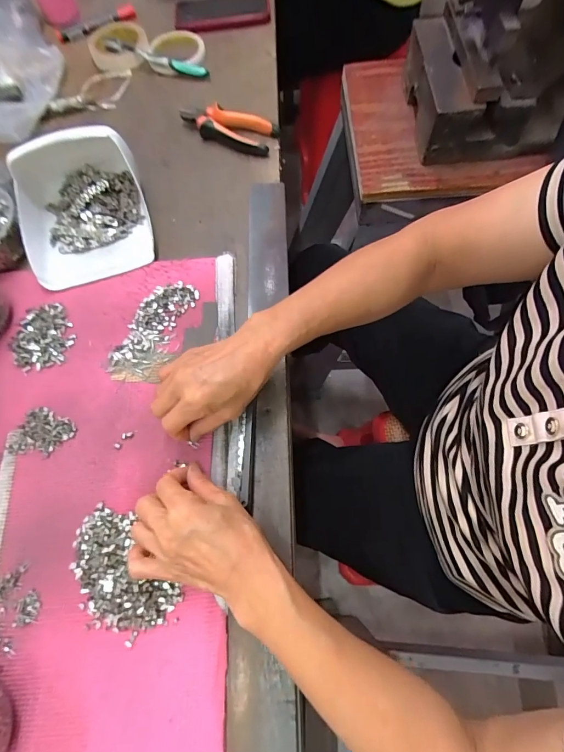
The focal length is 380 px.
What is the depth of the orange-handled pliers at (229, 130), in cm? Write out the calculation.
Edges: (180, 117), (268, 146)
Physical span parallel to the image plane ≈ 13.7 cm
Span in the image = √((268 - 180)² + (146 - 117)²) = 93 px
Depth = focal length × physical span / span in the image = 380 × 13.7 / 93 = 56.0 cm
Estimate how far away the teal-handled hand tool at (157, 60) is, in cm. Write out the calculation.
Edges: (105, 43), (209, 76)
Physical span parallel to the image plane ≈ 18.1 cm
Span in the image = √((209 - 105)² + (76 - 43)²) = 109 px
Depth = focal length × physical span / span in the image = 380 × 18.1 / 109 = 63.1 cm
